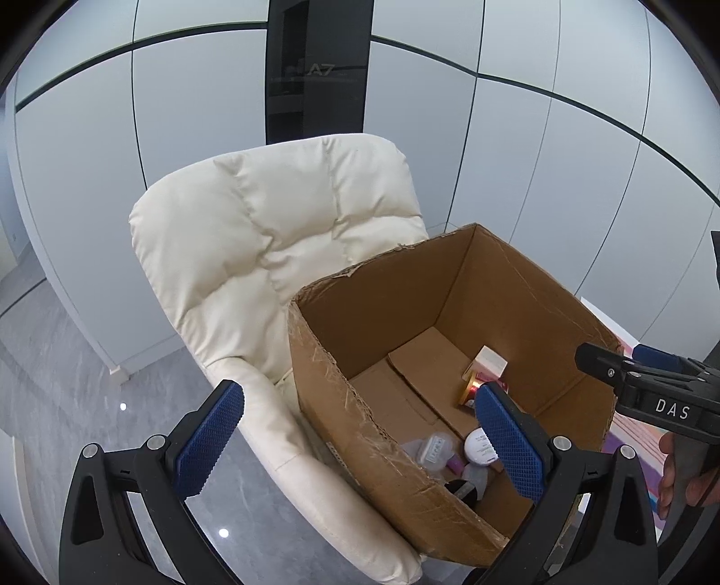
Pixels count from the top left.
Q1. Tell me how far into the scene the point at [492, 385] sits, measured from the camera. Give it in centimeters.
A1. About 9.7 cm

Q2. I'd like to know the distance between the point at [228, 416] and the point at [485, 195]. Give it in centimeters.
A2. About 160.3 cm

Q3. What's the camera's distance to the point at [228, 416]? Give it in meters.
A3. About 0.088 m

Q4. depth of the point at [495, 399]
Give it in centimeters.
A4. About 8.9 cm

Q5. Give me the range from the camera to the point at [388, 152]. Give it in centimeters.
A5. About 47.6 cm

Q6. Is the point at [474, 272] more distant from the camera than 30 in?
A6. No

